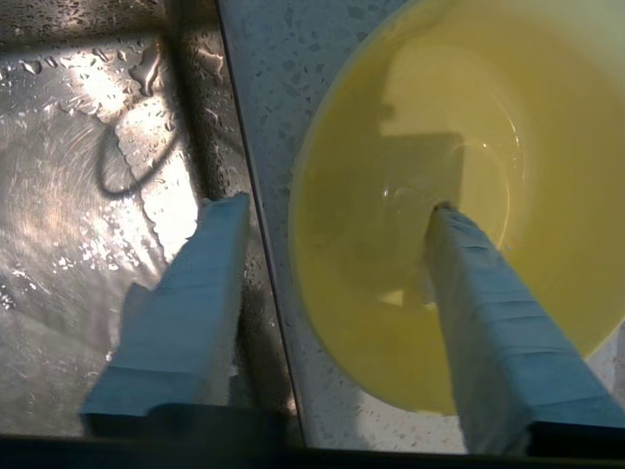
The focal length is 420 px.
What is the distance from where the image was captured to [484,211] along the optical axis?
0.536 ft

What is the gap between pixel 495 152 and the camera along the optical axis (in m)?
0.158

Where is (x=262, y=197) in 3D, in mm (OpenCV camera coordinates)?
(-17, -13, 142)

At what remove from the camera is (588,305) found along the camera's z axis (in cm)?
14.2

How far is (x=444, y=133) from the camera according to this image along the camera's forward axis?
15.4cm

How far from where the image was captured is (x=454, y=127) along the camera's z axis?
15.4 centimetres

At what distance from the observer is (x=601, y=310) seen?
0.454 ft

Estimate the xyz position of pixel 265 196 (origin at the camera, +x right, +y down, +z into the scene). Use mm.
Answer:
(-16, -13, 142)

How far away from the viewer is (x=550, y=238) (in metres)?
0.155

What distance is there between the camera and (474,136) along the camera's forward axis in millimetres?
156

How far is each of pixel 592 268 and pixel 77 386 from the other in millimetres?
400

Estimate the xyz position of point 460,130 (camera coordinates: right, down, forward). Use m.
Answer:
(0.054, -0.038, 0.154)

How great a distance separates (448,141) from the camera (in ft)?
0.509
